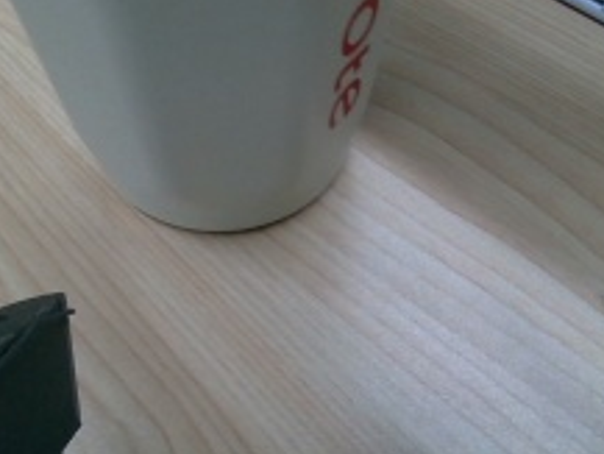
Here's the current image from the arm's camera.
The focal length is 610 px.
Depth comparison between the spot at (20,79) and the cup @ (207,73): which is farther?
spot at (20,79)
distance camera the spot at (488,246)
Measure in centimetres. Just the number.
15.4
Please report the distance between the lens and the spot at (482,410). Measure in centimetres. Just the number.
13.1
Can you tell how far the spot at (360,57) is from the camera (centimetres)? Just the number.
12.2
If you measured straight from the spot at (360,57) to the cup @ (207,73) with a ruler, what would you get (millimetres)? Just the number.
33
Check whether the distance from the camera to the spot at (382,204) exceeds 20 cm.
No.
